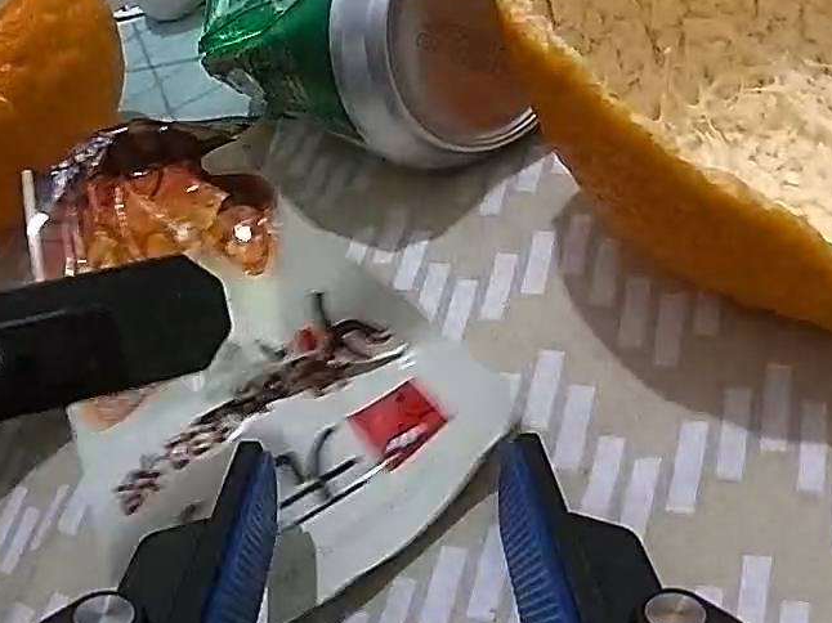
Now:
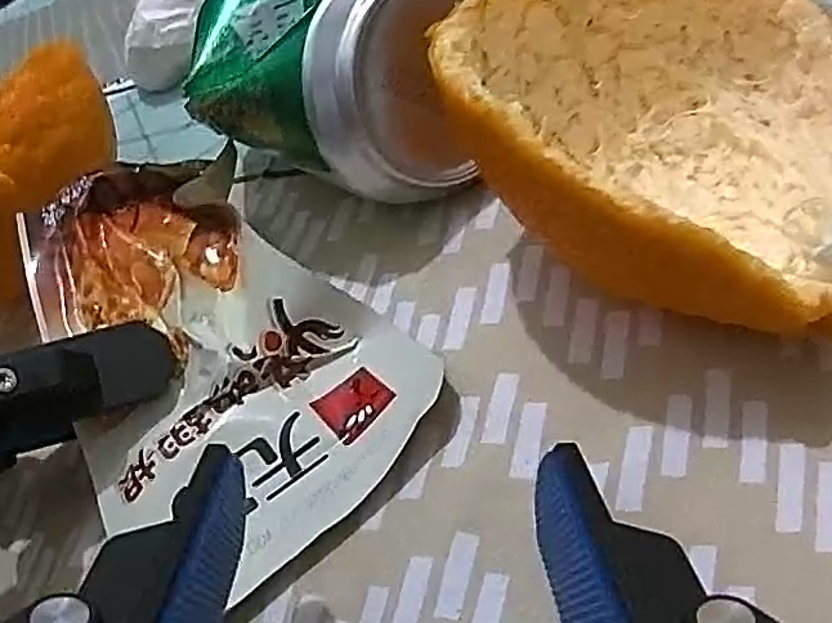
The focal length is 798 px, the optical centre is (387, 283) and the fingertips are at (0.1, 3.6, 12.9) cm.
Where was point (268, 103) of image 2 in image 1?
[290, 60]
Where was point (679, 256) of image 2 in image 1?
[763, 242]
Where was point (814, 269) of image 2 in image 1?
out of view
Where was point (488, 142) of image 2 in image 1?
[561, 94]
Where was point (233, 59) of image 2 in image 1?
[252, 10]
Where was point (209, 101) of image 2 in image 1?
[227, 56]
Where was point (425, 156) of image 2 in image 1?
[461, 116]
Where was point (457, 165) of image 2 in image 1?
[500, 126]
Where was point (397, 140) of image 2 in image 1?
[430, 98]
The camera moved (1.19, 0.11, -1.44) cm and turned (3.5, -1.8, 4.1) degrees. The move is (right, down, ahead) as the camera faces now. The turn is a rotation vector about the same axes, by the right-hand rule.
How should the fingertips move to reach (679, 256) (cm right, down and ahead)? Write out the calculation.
Match in image 1: (763, 242)
Lens distortion: too large to triangulate
Depth ≈ 11.8 cm
Right of the camera ≈ 4.5 cm
Down from the camera ≈ -0.4 cm
Offset = (right, down, depth) − fingertips = (4.5, -0.4, 11.8) − (0.1, 3.6, 12.9) = (4.4, -4.0, -1.1) cm
Is that point where the fingertips would close? no
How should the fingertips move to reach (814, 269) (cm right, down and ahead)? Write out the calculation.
Match in image 1: out of view, so can't triangulate
Depth ≈ 11.2 cm
Right of the camera ≈ 6.7 cm
Down from the camera ≈ -0.2 cm
Offset = (right, down, depth) − fingertips = (6.7, -0.2, 11.2) − (0.1, 3.6, 12.9) = (6.6, -3.8, -1.7) cm
Is that point where the fingertips would close? no
